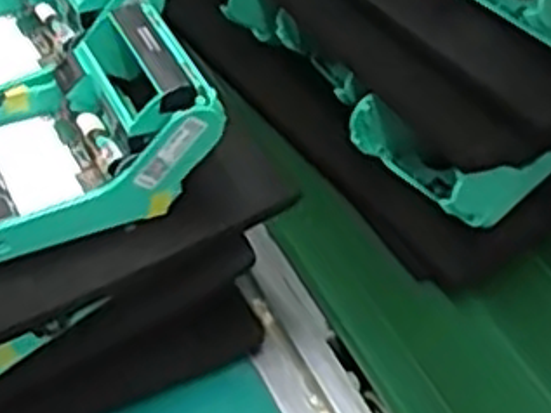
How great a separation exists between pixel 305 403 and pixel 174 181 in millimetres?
137

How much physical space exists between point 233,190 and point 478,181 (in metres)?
0.130

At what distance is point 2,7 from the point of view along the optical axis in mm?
518

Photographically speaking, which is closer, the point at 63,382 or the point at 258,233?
the point at 63,382

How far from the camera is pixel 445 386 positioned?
1.785 ft

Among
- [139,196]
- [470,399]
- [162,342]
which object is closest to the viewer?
[139,196]

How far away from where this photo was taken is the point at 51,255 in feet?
1.420

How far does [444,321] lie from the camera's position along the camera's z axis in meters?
0.548

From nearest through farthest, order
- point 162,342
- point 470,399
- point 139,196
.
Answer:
point 139,196, point 162,342, point 470,399

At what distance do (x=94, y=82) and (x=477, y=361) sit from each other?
0.250 meters

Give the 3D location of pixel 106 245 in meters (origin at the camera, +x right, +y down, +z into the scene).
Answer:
(-0.074, 0.017, 0.442)

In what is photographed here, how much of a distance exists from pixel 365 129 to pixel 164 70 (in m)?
0.155

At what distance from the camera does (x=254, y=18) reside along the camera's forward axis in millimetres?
633

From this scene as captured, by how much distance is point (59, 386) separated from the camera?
46.5 cm

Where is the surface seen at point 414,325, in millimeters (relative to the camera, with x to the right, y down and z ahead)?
(75, 64, 554)

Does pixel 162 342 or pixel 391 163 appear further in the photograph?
pixel 391 163

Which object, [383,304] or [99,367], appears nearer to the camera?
[99,367]

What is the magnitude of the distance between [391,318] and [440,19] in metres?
0.166

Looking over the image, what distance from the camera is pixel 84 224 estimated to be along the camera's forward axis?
0.430m

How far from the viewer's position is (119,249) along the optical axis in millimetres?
441

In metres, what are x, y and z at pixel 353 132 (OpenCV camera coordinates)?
(0.042, -0.040, 0.538)

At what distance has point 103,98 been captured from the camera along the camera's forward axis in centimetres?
44.3

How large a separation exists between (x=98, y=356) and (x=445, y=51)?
0.799 feet
